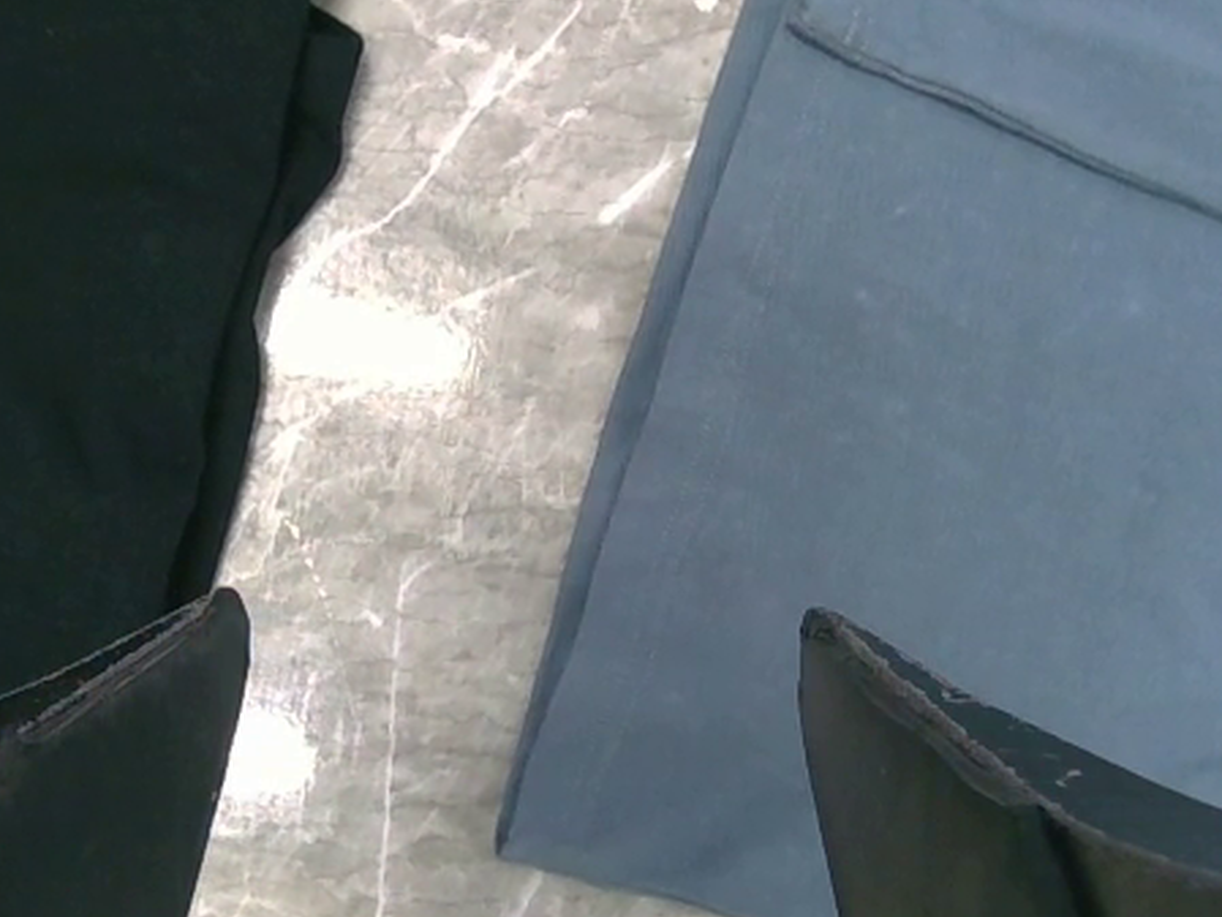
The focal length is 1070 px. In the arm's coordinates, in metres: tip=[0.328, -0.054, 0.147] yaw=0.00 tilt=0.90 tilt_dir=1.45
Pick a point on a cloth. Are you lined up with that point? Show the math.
Cloth: at (1035, 360)
Going straight down, the gripper lands at: (465, 570)
Error right in the picture ≈ 0.158 m
Error up in the picture ≈ 0.061 m
Picture right, in the arm's axes = (cos(yaw), sin(yaw)) = (cos(0.00), sin(0.00)) = (1.000, 0.000)
Picture up, in the arm's axes = (-sin(yaw), cos(yaw)) = (0.000, 1.000)
Move = error right * picture right + error up * picture up = 0.158 * (1.000, 0.000) + 0.061 * (0.000, 1.000) = (0.158, 0.061) m
Target = tip + move = (0.328, -0.054) + (0.158, 0.061) = (0.486, 0.007) m
Length of the move = sqrt(0.158^2 + 0.061^2) = 0.169 m
Lined up (within 0.02 m)? 0.169 >= 0.02, so no
